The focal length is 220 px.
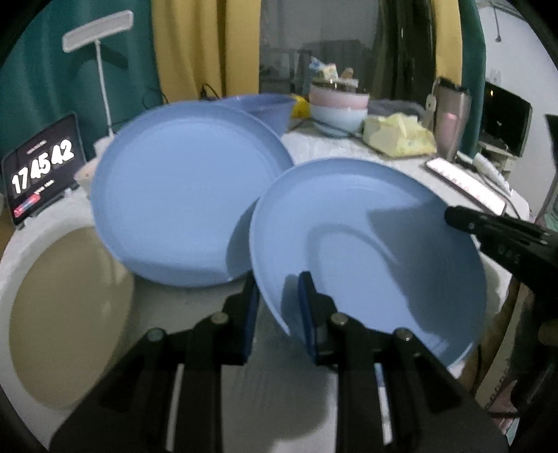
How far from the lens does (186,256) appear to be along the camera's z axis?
0.504ft

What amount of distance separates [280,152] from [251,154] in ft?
0.099

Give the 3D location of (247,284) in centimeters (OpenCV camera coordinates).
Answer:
(-1.5, 2.9, 10.2)

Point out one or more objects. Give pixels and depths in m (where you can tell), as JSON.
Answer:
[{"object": "clock tablet", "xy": [42, 170]}, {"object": "beige plate", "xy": [66, 313]}, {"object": "light blue plate", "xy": [366, 251], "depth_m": 0.159}]

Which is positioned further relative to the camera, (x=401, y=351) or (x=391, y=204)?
(x=391, y=204)

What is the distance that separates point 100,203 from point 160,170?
6.5 cm

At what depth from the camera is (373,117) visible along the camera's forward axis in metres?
0.315

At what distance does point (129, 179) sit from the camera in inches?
6.26

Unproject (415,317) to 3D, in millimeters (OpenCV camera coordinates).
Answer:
(96, 65, 117)

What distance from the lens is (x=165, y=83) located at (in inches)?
14.03

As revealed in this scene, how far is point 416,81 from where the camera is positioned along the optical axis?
2.272ft

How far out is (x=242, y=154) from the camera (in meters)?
0.214

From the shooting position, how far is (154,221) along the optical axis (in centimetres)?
15.8

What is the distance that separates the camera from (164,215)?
6.42 inches

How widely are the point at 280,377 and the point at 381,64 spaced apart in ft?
4.569

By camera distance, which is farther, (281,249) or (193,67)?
(193,67)

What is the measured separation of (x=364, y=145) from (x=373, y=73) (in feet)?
3.586

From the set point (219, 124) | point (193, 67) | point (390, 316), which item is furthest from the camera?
point (193, 67)
